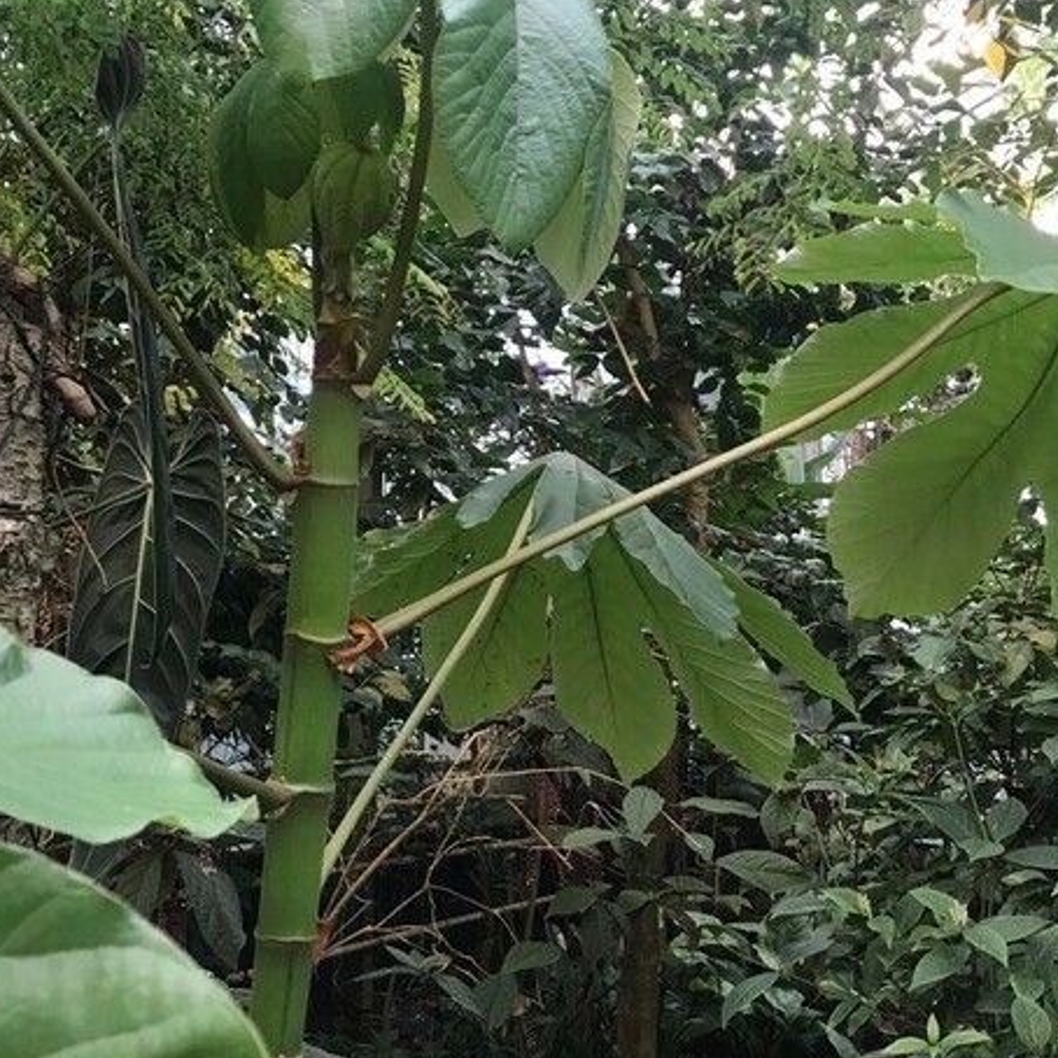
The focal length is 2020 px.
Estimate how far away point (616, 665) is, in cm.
206.5
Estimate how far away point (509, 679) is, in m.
2.092
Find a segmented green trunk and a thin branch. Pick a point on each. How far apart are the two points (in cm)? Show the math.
Segmented green trunk: at (308, 718), depth ≈ 148.8 cm
Thin branch: at (683, 476), depth ≈ 151.2 cm
Difference across the image ≈ 33.1 cm
Depth difference = 151.2 - 148.8 = 2.4 cm
Straight-line distance = √(difference across the image² + depth difference²) = √(33.1² + 2.4²) = 33.2 cm
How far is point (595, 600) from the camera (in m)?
2.038
